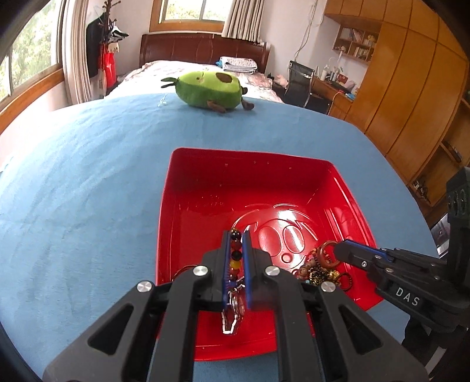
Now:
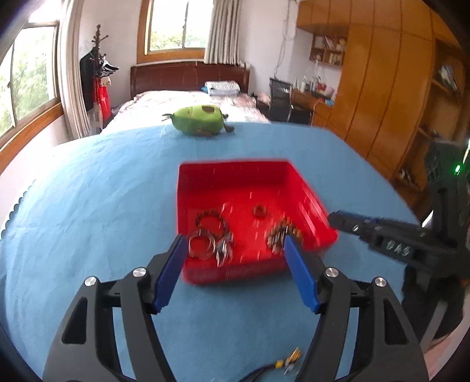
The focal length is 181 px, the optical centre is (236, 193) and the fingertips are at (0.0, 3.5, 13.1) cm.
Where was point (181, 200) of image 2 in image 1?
[169, 206]
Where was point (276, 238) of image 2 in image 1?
[308, 281]
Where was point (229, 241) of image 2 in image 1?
[241, 287]
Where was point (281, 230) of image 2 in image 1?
[314, 269]
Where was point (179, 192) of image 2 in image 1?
[167, 193]
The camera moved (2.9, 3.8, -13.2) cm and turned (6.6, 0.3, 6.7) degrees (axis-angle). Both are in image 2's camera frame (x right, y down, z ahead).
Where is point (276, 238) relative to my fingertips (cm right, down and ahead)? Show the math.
Same point in image 1: (308, 281)
Lens distortion: too large to triangulate
Depth by eye ~ 31.9 cm
Right of the camera ~ 7.5 cm
Down from the camera ~ 8.3 cm
Offset = (right, down, depth) - fingertips = (7.5, 8.3, 31.9) - (0.0, 3.5, 13.1) = (7.5, 4.8, 18.8) cm
Between the fingers? no
